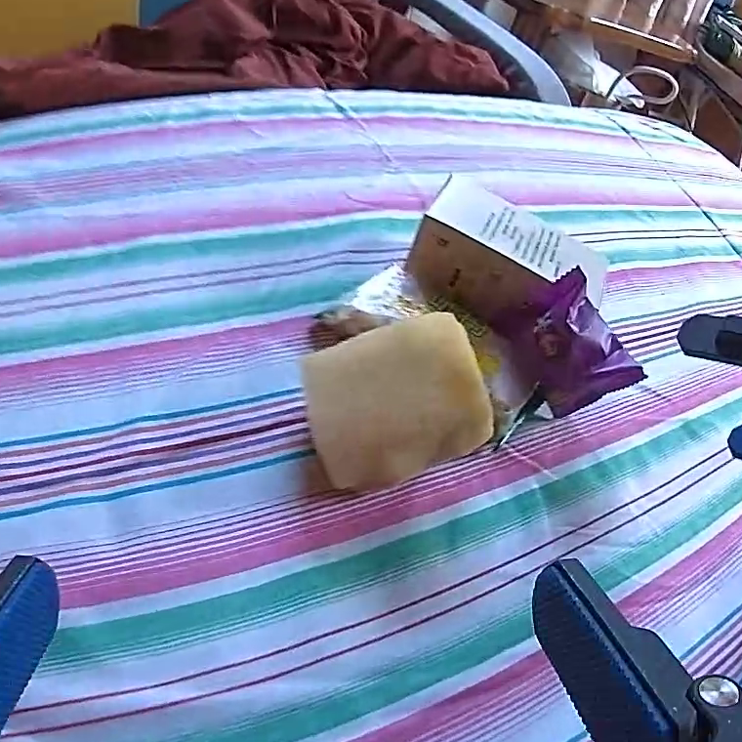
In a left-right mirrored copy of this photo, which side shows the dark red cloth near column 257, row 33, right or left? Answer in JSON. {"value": "right"}
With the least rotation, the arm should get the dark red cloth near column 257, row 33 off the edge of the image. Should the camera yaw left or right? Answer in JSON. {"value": "right"}
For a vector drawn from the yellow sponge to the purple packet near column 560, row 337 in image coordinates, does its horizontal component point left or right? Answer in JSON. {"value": "right"}
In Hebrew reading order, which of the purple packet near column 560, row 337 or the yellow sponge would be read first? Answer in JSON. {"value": "the purple packet"}
